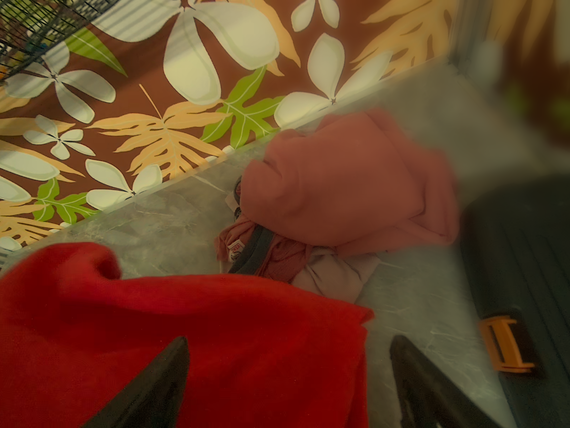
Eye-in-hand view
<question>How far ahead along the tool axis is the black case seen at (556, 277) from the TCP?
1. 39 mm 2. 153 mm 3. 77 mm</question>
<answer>3. 77 mm</answer>
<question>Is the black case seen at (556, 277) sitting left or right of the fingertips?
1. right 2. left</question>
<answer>1. right</answer>
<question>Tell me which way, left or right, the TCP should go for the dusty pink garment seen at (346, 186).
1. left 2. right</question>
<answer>2. right</answer>
